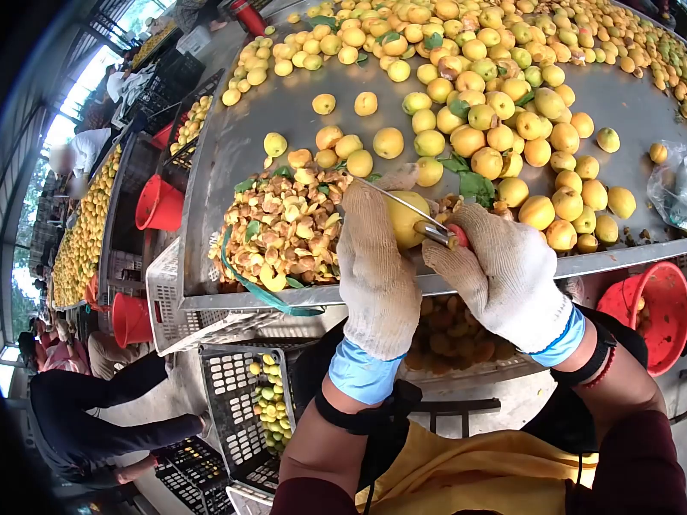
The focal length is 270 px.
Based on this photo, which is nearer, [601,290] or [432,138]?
[432,138]

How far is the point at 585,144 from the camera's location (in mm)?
303

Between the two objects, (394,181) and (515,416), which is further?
(515,416)

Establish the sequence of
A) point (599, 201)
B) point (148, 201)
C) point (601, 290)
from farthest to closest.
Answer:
point (148, 201) → point (601, 290) → point (599, 201)

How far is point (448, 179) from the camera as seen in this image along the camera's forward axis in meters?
0.38

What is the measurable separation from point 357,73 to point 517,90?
38.3 cm

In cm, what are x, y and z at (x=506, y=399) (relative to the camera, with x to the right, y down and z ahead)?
(48.2, 44.1, 60.8)

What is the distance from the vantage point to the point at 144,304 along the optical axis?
3.784 ft

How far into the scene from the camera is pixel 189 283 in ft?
1.73

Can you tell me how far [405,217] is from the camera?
182 millimetres

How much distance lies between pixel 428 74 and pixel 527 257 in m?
0.43

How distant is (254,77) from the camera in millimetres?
602

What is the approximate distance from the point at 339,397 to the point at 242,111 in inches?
28.75

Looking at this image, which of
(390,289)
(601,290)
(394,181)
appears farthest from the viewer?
(601,290)

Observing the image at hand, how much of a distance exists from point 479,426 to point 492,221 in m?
0.78

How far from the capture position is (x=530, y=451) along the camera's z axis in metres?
0.23

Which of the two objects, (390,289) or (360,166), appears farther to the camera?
(360,166)

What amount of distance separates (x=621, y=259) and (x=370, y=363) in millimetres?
368

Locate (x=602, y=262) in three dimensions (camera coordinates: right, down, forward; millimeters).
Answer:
(337, 5, 223)

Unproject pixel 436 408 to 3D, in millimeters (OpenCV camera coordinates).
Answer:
(262, 455, 660)

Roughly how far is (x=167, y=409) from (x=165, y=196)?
1332mm

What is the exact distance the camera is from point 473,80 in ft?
1.07

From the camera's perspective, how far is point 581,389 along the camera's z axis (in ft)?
0.50
